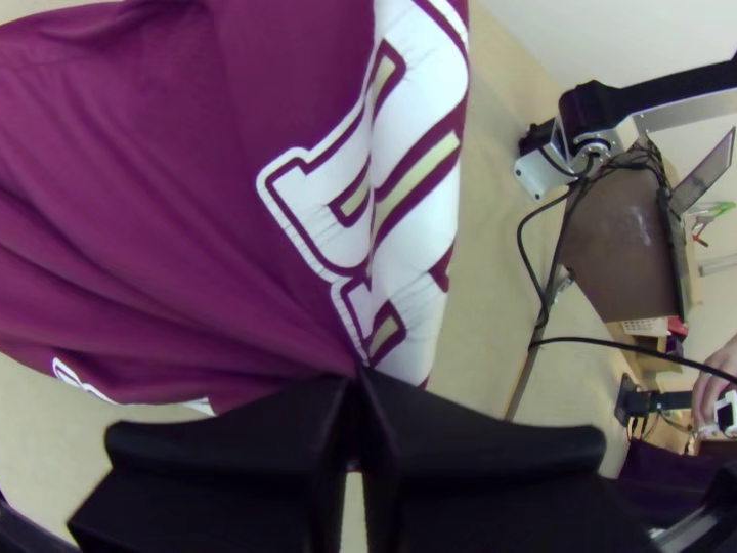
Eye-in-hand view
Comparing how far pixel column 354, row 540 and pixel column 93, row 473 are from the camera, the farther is pixel column 354, row 540.
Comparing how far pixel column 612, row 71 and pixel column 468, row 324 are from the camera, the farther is pixel column 612, row 71.
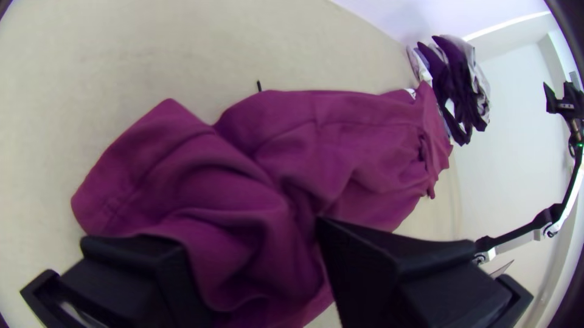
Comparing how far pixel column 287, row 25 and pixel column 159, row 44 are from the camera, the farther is pixel column 287, row 25.
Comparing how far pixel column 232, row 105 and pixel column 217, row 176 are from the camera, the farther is pixel column 232, row 105.
